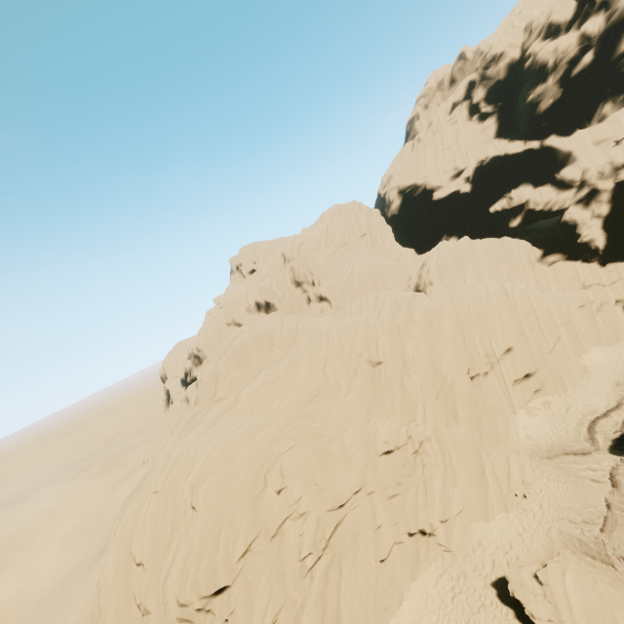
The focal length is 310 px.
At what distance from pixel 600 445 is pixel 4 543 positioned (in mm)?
55230

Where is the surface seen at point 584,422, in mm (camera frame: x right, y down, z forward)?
(19912, 8086, 22797)

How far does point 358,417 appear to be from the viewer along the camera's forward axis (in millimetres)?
22812

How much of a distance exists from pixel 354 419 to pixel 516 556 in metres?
11.1

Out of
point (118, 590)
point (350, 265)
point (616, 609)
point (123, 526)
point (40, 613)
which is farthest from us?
point (350, 265)

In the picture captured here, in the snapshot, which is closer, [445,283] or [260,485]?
[260,485]

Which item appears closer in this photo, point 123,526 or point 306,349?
point 123,526

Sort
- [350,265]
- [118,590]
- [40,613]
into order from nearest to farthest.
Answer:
[118,590] → [40,613] → [350,265]

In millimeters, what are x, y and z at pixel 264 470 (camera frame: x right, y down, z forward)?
(-2496, 8363, 16469)

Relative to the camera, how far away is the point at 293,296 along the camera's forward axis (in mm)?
43219

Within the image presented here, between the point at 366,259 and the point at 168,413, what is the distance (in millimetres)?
50938

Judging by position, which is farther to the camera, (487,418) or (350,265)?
(350,265)

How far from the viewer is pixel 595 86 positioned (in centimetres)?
3384

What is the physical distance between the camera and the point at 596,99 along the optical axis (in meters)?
34.2

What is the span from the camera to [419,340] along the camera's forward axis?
25.7m

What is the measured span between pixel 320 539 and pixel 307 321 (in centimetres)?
1790

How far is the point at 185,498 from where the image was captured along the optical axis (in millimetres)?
16203

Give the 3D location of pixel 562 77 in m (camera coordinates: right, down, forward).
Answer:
(27.78, -26.05, 34.66)

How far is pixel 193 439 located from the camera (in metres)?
19.6

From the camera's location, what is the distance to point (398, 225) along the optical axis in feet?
176

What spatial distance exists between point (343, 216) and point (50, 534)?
55.9m

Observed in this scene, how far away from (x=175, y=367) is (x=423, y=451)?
5828 cm

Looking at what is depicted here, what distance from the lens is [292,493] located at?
647 inches
